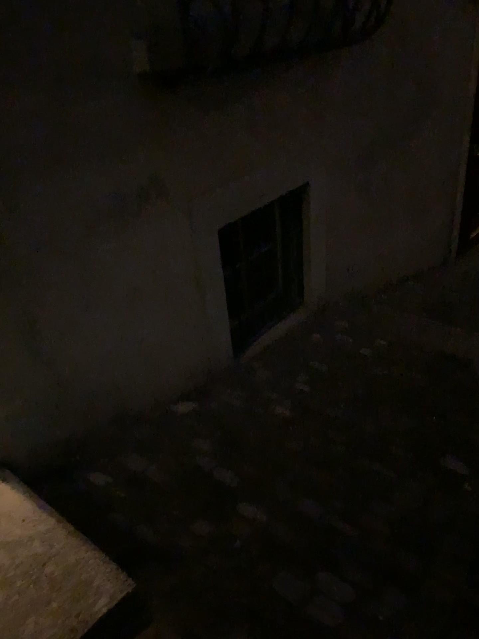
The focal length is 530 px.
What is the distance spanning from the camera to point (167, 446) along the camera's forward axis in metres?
2.01

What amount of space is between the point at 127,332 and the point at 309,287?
1451mm

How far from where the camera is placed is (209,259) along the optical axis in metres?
2.32

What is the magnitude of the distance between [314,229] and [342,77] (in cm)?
80

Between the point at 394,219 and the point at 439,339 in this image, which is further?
the point at 394,219

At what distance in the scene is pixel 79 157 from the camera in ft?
5.41

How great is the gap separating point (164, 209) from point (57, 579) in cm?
128

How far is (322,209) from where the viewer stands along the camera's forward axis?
9.77 ft

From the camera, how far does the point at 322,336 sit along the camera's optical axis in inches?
116

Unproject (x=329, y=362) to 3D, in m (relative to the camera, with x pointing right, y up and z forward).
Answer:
(0.46, -0.25, 2.70)

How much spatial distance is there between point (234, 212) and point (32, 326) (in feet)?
3.57

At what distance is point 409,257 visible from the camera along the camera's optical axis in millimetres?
4016

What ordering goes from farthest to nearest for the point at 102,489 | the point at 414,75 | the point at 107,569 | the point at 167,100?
the point at 414,75 > the point at 167,100 > the point at 102,489 > the point at 107,569

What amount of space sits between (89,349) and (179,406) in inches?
21.6

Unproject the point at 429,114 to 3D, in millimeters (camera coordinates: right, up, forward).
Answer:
(1318, 1366, 3652)

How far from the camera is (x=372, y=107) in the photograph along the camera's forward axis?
10.1 feet

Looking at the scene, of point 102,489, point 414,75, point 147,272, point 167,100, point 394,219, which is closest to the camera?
point 102,489

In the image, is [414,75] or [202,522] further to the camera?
[414,75]

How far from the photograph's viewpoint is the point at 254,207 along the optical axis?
252 centimetres

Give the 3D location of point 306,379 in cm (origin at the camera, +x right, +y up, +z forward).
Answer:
(33, -32, 254)

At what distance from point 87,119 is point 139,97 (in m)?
0.24

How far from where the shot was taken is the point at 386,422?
7.24 ft
